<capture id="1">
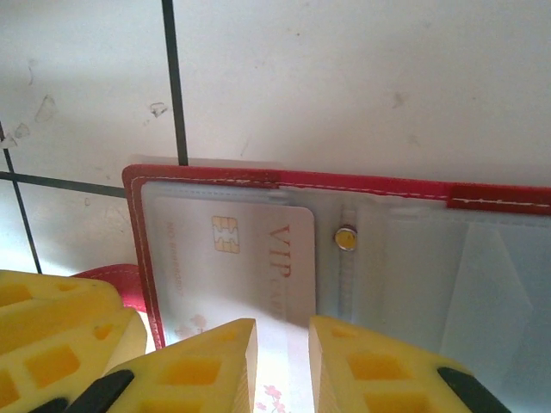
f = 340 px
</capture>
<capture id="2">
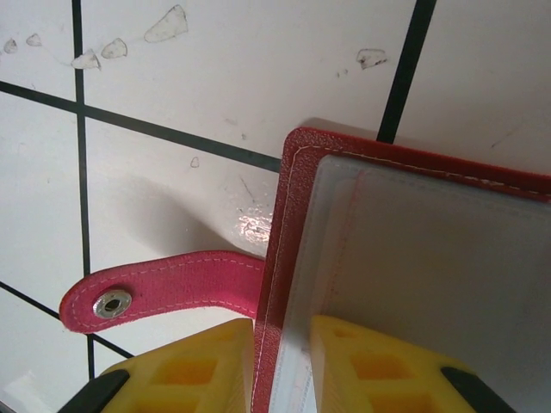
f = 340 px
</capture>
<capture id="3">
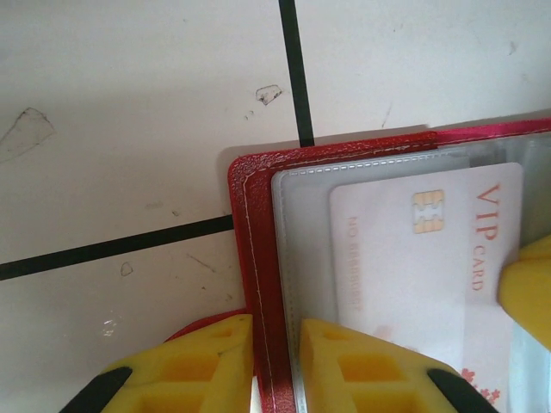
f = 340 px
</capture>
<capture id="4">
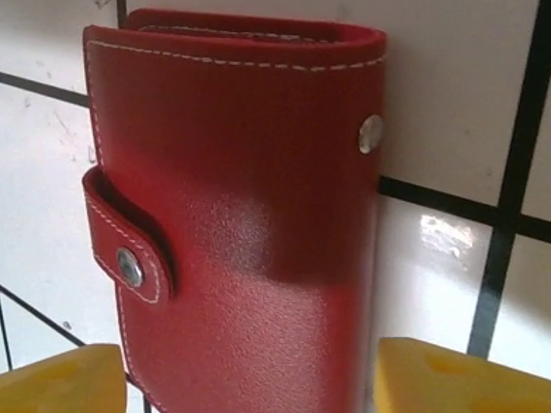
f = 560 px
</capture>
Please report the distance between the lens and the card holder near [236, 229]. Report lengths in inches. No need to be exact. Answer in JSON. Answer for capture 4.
{"value_in": 4}
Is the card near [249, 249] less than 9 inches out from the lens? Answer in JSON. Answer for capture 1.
{"value": true}
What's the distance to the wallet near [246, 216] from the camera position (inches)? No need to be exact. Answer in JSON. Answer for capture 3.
{"value_in": 3}
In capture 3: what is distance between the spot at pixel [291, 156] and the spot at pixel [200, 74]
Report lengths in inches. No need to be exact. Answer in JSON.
{"value_in": 1}
